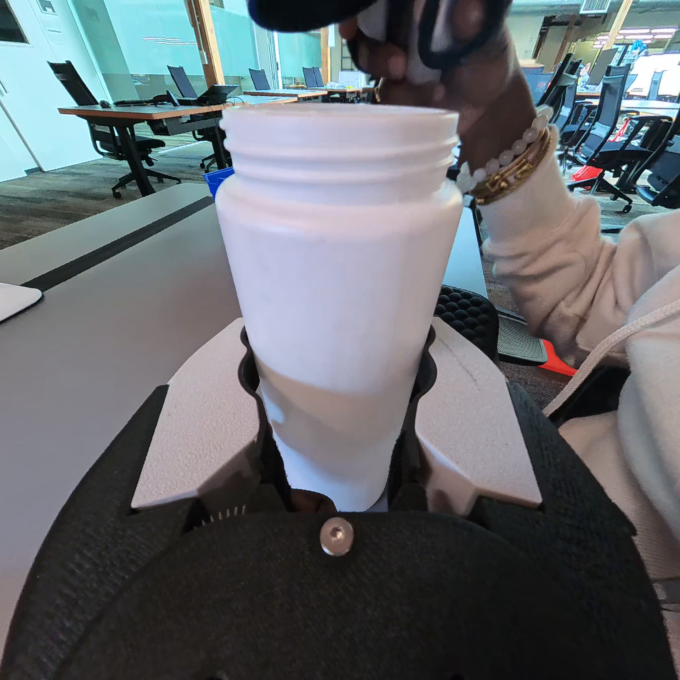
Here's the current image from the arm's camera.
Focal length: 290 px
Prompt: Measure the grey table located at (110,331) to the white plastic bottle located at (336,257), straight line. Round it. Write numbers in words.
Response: Thirty-six centimetres.

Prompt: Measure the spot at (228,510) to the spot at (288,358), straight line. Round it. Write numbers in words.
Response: Four centimetres.

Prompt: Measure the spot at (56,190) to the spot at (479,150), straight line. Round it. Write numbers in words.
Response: Four hundred fifty-three centimetres.

